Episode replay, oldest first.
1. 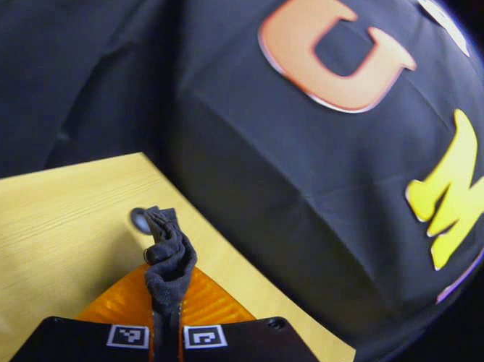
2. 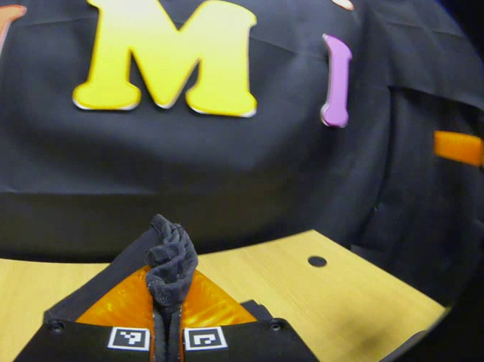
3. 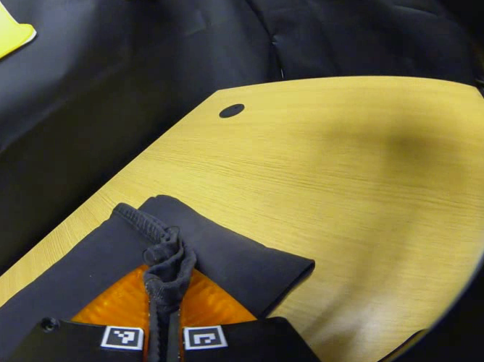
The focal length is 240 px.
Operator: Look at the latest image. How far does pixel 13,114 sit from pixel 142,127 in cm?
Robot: Roughly 26.9 cm.
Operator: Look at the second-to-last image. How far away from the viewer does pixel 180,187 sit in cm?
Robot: It's about 43.2 cm away.
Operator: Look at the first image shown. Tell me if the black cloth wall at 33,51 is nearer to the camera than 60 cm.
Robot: Yep
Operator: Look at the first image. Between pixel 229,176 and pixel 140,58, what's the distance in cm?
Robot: It comes to 35.3 cm.
